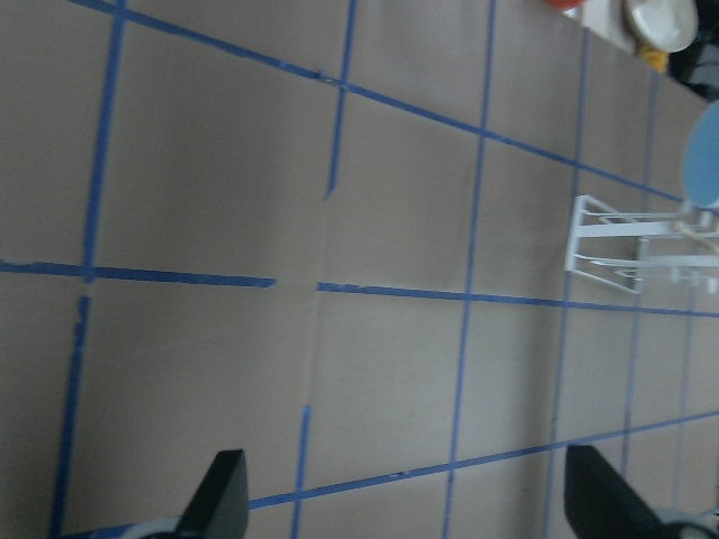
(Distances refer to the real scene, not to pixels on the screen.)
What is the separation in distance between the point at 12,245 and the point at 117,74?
0.17 m

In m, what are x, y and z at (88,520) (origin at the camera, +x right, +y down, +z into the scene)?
(-0.245, 0.222, 0.462)

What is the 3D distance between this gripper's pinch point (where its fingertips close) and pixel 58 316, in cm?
39.8

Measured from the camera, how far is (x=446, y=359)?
681mm

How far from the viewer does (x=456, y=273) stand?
0.69 m

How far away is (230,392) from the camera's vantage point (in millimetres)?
529

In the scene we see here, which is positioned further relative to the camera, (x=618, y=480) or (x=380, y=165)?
(x=380, y=165)

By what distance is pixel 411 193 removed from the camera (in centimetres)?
64.5

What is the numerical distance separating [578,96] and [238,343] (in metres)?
0.64

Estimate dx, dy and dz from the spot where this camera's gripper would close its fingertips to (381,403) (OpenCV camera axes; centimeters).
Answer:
(1.0, 10.2, 46.8)

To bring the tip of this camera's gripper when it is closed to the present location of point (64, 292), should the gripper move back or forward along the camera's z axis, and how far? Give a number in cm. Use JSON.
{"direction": "forward", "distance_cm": 28.9}

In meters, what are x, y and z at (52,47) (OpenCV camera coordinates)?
(-0.264, -0.191, 0.441)

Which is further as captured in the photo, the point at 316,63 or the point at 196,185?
the point at 316,63

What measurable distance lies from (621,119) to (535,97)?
0.22m

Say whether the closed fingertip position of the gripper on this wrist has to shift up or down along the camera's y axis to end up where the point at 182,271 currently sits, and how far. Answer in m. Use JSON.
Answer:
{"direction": "up", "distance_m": 0.058}

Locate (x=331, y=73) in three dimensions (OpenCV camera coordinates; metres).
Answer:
(-0.034, -0.222, 0.584)

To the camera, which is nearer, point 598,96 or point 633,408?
point 598,96

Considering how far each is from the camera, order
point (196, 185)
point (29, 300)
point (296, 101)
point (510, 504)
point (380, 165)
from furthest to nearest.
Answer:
1. point (510, 504)
2. point (380, 165)
3. point (296, 101)
4. point (196, 185)
5. point (29, 300)

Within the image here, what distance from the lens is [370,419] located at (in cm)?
61.9

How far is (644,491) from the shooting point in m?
0.93

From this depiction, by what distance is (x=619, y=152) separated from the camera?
877 mm

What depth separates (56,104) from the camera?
444mm

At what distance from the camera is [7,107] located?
0.43 metres

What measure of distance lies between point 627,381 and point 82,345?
0.84 meters

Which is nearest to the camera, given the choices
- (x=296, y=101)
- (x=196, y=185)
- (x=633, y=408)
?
(x=196, y=185)

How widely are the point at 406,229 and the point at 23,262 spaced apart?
0.40 meters

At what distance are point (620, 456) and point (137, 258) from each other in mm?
836
